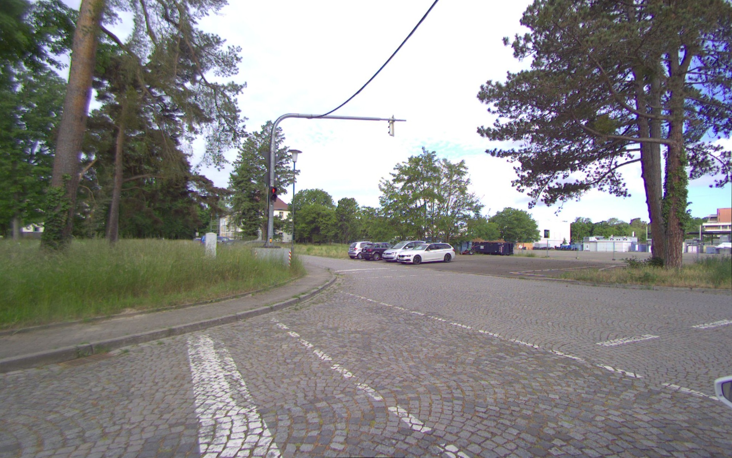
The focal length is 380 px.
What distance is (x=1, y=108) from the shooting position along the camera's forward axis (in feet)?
166

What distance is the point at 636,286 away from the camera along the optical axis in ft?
44.5

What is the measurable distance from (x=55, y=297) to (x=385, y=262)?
65.5 ft

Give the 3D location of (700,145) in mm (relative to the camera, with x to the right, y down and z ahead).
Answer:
(18219, -4539, 20608)

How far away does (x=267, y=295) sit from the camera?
9.76m

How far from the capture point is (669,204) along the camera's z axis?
17.3 meters

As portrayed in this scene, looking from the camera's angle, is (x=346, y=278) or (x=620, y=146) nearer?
(x=346, y=278)

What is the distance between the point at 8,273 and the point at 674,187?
22.8 meters

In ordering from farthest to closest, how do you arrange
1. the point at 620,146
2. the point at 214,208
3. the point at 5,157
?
the point at 5,157
the point at 214,208
the point at 620,146

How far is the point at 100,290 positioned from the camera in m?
7.14

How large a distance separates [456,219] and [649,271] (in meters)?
23.9

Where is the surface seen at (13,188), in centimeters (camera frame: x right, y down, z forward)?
(-5197, -604, 5492)

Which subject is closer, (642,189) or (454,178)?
(642,189)

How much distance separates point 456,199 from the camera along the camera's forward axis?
41670 mm

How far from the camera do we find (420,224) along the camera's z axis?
39.3 metres

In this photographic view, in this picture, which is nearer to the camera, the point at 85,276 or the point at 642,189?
the point at 85,276

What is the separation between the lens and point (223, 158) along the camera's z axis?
456 inches

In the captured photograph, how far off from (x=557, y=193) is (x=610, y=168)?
3677mm

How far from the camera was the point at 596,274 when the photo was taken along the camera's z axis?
15.0 metres

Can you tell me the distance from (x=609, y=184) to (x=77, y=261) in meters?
27.5

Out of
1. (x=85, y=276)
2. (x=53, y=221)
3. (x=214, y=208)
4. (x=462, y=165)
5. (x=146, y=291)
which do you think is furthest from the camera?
(x=462, y=165)

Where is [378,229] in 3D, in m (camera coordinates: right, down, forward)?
(0.95, -0.21, 38.62)

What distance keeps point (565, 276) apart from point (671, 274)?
12.0ft
